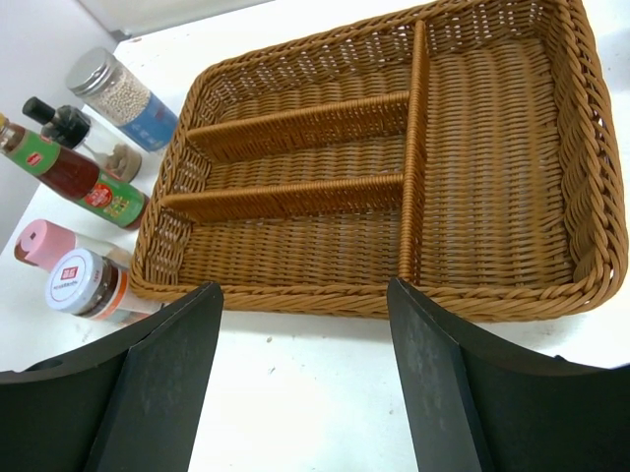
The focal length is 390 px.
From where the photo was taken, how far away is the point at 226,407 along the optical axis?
1.123 feet

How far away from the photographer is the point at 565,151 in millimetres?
285

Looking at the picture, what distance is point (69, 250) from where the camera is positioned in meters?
0.398

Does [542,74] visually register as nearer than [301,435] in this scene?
No

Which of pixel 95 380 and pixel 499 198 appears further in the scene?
pixel 499 198

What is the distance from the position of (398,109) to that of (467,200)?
0.101 meters

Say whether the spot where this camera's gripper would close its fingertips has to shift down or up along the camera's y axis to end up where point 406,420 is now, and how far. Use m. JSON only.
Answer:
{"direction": "down", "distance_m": 0.113}

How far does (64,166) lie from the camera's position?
0.404 metres

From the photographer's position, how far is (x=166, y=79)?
2.041 feet

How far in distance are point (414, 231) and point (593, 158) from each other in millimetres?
121

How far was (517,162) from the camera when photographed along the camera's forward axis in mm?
316

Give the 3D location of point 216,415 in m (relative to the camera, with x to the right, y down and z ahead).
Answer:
(-0.090, 0.157, 0.343)

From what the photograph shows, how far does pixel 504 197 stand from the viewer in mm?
309

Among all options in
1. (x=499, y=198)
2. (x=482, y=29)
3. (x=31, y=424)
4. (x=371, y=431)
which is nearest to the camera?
(x=31, y=424)

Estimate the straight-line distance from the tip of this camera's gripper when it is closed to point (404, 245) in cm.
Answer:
13.6

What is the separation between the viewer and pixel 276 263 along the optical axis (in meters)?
0.376

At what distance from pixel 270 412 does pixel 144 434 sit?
26.3cm

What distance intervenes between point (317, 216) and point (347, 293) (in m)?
0.120

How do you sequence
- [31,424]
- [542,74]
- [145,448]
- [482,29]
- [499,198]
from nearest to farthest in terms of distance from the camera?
[31,424] < [145,448] < [499,198] < [542,74] < [482,29]

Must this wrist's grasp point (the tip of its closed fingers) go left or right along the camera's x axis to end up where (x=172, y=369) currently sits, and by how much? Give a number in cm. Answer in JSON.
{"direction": "left", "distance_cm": 3.2}

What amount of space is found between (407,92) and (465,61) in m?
0.103

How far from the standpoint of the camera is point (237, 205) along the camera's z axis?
37.8 centimetres

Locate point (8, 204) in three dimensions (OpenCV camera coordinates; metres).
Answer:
(-0.537, -0.062, 0.666)

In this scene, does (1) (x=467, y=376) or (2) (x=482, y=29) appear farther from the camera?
(2) (x=482, y=29)

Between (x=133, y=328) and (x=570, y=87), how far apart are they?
32.7 cm

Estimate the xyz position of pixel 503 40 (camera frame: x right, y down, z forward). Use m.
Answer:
(0.179, -0.190, 0.366)

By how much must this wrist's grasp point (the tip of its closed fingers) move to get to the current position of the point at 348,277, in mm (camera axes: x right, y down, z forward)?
(33, 14, 190)
